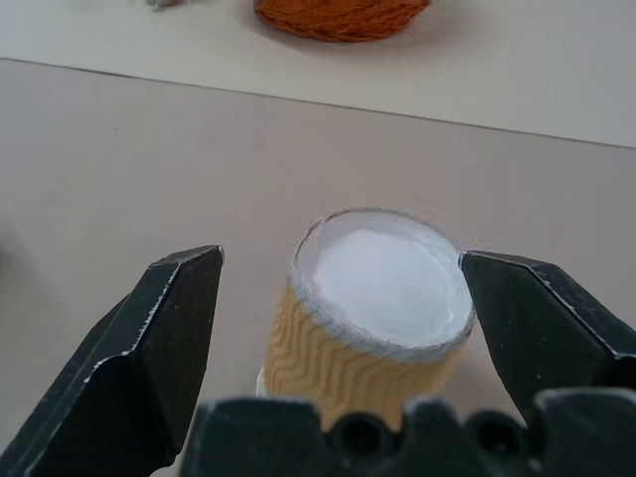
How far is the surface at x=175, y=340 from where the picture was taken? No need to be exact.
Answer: It's about 68 mm away.
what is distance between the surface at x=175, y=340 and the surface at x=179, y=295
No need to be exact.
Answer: They're about 8 mm apart.
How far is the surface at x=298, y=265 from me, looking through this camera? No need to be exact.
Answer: The depth is 123 mm.
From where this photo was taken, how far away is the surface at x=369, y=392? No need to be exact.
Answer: Roughly 109 mm.
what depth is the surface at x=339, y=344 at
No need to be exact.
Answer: I'd estimate 107 mm.
